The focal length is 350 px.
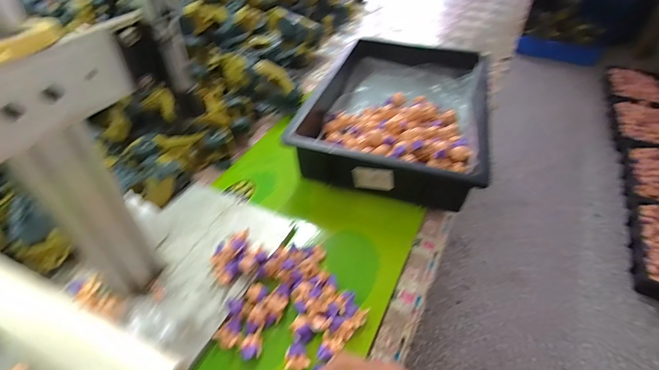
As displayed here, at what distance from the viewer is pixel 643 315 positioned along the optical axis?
3.484 feet

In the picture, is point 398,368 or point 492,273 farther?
point 492,273

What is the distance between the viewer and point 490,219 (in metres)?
1.347

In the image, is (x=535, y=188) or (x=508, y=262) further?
(x=535, y=188)

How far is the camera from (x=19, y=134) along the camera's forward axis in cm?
26.0

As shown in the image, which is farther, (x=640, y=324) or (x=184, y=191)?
(x=640, y=324)

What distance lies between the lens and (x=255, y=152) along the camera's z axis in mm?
661

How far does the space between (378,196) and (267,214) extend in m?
0.185

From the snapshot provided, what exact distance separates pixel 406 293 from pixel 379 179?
178 millimetres

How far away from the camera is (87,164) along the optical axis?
32.8 centimetres

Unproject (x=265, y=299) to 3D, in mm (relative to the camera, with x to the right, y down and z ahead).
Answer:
(-80, 142, 429)

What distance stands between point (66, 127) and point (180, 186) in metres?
0.272

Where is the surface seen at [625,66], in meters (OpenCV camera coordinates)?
(1.235, -0.493, 1.448)

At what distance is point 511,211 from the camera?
1369 mm

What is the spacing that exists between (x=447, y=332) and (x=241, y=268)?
34.88 inches

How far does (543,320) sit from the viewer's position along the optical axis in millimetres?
1100

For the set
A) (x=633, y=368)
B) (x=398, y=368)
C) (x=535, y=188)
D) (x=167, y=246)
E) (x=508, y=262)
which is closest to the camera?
(x=398, y=368)

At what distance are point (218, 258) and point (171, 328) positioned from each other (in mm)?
100

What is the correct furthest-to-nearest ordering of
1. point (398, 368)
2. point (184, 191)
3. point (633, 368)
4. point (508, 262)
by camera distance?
point (508, 262) → point (633, 368) → point (184, 191) → point (398, 368)

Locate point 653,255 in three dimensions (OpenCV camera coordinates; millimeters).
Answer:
(1036, 226, 1110)

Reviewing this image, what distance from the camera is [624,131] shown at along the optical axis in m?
1.378

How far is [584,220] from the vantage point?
1.287 metres

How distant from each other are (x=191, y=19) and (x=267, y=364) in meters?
0.603
